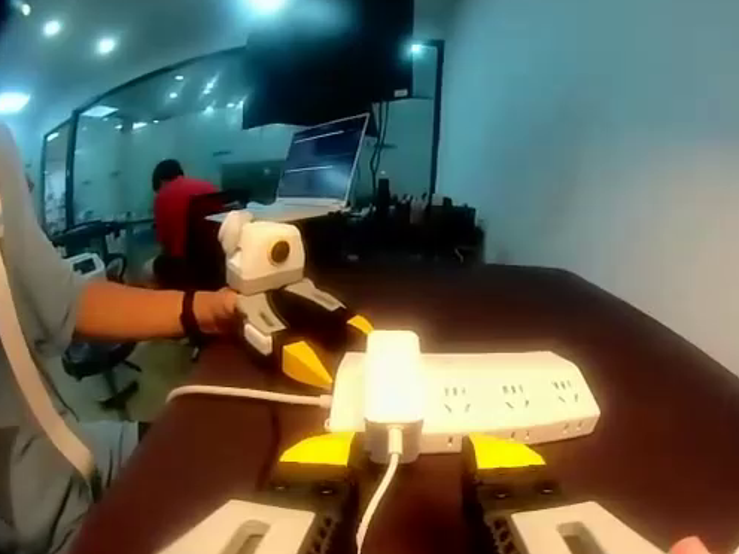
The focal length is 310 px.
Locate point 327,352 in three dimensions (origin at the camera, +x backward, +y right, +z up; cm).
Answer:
(-32.1, -4.5, -7.8)

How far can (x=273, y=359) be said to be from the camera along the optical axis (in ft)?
0.842

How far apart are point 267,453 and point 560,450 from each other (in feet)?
0.692

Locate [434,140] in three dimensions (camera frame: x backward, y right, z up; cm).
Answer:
(-237.0, 49.9, 112.2)

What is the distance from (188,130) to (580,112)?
3246mm

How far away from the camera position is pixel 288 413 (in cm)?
22.9

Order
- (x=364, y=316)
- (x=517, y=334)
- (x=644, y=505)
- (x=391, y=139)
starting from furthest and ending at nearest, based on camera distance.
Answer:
1. (x=391, y=139)
2. (x=364, y=316)
3. (x=517, y=334)
4. (x=644, y=505)

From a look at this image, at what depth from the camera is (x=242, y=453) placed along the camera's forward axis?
0.183 meters

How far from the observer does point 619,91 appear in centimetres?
43.8

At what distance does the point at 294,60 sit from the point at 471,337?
0.848 metres

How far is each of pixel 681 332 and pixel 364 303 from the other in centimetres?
55.0

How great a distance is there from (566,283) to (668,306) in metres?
0.251

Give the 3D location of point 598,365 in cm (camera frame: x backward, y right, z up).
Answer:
(-27.7, 25.5, -9.9)

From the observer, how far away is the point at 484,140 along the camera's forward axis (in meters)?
1.325

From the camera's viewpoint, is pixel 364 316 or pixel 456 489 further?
pixel 364 316

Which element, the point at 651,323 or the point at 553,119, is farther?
the point at 553,119

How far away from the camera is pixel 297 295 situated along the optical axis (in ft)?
1.063

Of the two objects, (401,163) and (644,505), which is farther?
(401,163)

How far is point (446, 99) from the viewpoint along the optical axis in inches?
82.43

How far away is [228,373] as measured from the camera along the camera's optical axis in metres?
0.280

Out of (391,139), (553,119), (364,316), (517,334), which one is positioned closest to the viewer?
(517,334)

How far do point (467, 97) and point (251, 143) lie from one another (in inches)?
74.28

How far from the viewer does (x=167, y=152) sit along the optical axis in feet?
8.531
